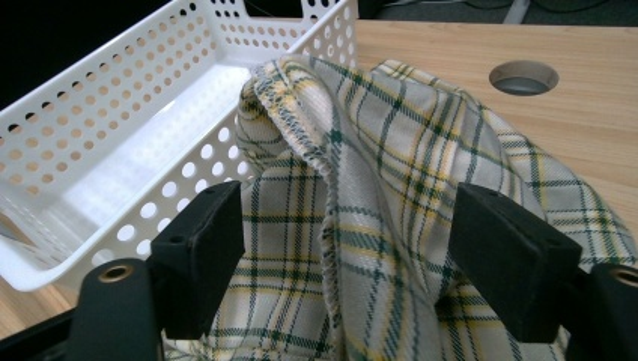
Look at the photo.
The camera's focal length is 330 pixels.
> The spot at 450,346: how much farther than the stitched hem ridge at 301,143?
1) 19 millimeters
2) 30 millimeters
2)
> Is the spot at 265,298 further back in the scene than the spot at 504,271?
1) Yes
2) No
1)
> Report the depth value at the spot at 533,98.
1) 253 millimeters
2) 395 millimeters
1)
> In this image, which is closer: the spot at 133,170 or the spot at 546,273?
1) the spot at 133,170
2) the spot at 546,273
2)
